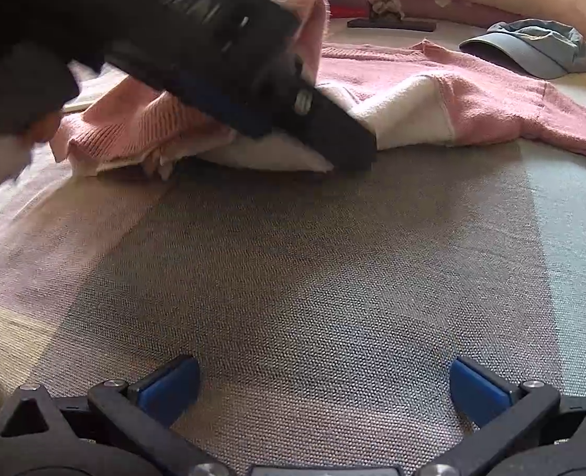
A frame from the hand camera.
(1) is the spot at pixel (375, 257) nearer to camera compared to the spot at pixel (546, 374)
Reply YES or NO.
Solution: NO.
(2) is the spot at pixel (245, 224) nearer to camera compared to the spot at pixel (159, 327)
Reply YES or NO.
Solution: NO.
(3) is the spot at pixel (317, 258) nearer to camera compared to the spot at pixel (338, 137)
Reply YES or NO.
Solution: NO.
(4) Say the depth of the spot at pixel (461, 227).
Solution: ~203 mm.
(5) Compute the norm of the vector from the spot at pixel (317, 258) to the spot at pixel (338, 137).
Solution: ~92 mm.
